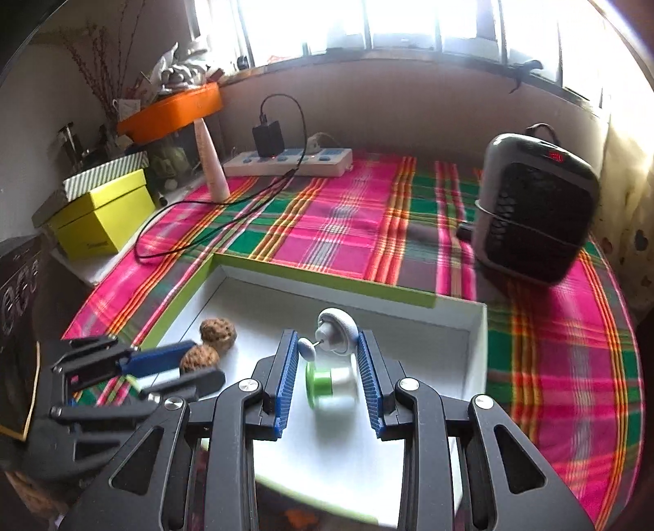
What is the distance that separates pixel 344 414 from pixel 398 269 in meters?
0.14

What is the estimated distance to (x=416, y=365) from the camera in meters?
0.16

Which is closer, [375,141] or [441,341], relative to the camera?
[441,341]

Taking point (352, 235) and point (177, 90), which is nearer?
point (352, 235)

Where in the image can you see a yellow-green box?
[101, 219]

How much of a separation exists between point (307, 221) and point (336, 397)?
20.9 centimetres

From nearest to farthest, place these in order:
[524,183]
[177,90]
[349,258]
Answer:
[524,183] < [349,258] < [177,90]

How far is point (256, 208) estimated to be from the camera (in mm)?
344

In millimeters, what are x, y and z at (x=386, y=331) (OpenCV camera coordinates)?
(47, 44, 186)

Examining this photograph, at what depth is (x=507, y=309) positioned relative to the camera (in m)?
0.18

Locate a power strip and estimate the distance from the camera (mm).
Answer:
[290, 161], 401 mm

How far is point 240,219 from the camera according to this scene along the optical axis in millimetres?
332

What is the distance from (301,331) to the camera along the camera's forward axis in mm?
197

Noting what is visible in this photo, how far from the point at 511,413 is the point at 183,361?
8.94 inches

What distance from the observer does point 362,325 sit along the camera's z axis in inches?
7.58

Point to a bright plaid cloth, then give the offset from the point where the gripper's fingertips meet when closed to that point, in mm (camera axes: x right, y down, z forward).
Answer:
[346,219], offset (25, -101, 164)

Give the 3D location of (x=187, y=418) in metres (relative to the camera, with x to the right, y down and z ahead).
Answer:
(-0.044, 0.046, 0.062)

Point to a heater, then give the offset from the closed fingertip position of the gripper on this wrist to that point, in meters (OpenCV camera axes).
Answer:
(535, 209), offset (0.169, -0.089, 0.016)

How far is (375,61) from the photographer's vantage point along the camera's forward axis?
35.2 centimetres

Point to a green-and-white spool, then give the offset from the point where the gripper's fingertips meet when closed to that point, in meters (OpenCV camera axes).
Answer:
(330, 385), offset (0.002, 0.029, 0.010)

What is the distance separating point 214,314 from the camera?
21.9 cm

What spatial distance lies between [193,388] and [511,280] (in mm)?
274
